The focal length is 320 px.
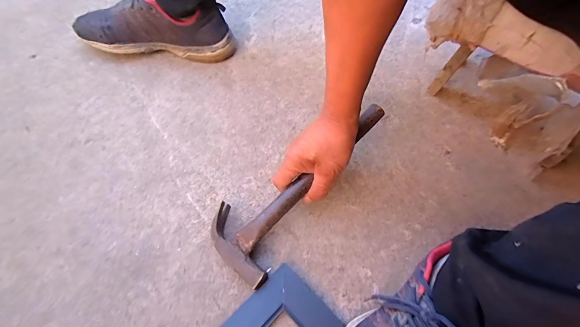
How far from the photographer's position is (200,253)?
437 mm

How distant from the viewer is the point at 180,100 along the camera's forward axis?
0.559 meters

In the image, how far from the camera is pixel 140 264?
427 millimetres

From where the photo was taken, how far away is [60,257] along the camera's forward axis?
42.3 centimetres

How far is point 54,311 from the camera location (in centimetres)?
39.5

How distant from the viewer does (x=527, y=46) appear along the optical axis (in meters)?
0.418

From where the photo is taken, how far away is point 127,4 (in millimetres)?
538

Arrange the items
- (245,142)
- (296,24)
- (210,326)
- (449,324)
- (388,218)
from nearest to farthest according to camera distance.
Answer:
(449,324)
(210,326)
(388,218)
(245,142)
(296,24)

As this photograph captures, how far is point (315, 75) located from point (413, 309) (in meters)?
0.427

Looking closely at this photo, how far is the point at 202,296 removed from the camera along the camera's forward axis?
41.2 centimetres

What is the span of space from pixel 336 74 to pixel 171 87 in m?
0.342

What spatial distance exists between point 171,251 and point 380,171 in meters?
0.337

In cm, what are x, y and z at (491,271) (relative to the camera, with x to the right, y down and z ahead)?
(15.7, 8.4, 24.7)

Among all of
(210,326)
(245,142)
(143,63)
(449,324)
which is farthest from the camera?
(143,63)

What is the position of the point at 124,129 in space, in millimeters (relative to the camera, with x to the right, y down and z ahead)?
(-275, -56, 526)

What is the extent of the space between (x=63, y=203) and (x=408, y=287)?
18.96 inches

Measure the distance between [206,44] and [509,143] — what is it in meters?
0.559

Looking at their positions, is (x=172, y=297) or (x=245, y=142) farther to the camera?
(x=245, y=142)

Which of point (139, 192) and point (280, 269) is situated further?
point (139, 192)

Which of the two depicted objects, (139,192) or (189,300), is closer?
(189,300)

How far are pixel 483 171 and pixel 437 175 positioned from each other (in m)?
0.078

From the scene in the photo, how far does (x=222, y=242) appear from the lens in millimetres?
415

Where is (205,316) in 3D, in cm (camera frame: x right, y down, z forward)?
(-10.7, 19.4, 40.1)
